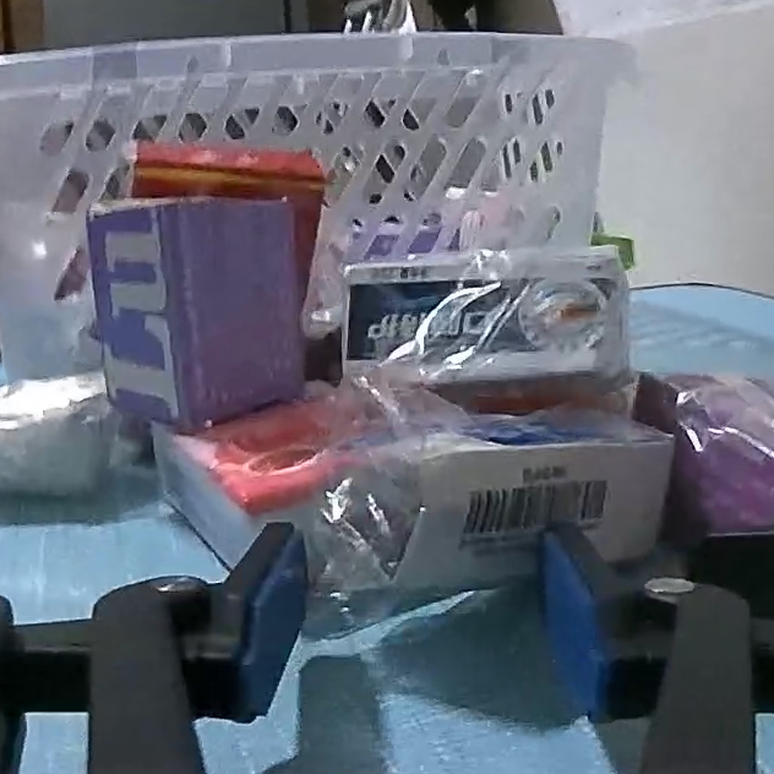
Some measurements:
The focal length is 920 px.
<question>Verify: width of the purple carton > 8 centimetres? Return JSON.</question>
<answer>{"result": false}</answer>
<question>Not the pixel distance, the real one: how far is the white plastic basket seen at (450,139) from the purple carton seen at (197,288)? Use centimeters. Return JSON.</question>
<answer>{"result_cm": 15.8}</answer>
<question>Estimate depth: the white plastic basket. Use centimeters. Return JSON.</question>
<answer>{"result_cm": 34.0}</answer>
